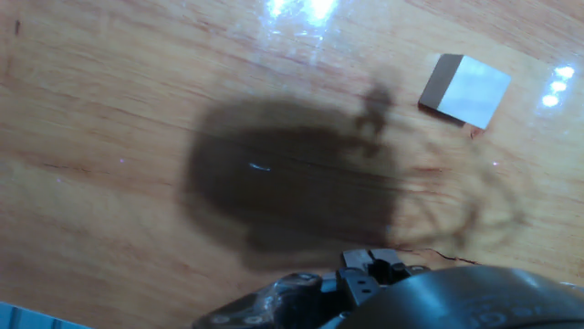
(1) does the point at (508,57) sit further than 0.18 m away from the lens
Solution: Yes.
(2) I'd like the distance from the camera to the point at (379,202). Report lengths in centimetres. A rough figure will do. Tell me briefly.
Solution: The point at (379,202) is at a depth of 44 cm.
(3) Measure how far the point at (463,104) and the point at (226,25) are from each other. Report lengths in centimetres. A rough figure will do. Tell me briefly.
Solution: The distance from the point at (463,104) to the point at (226,25) is 22 cm.
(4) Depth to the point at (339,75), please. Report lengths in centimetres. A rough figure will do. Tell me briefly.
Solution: In camera coordinates, the point at (339,75) has a depth of 40 cm.
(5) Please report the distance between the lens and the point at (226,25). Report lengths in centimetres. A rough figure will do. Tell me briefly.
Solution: From the lens, the point at (226,25) is about 38 cm away.
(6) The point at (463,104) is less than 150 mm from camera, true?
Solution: No.
